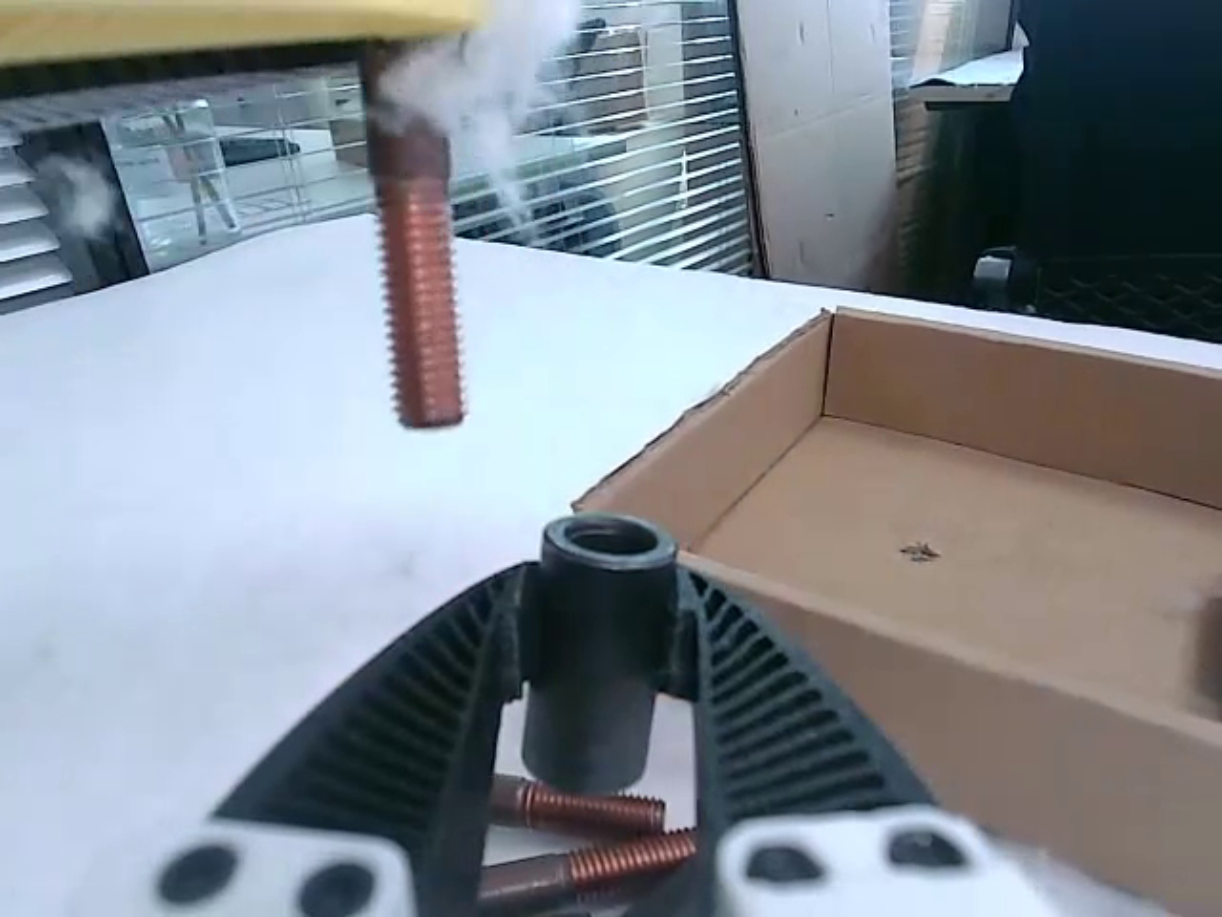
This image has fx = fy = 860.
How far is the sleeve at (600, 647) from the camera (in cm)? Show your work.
Actual span ≈ 4.1 cm
Edges: (600, 514), (600, 793)
Apparent span = 793 − 514 = 279 px
Depth = focal length × actual span ÷ apparent span = 860 × 4.1 ÷ 279 = 12.6 cm
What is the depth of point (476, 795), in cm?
9.4
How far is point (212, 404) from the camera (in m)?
0.419
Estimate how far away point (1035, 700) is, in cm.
15.3
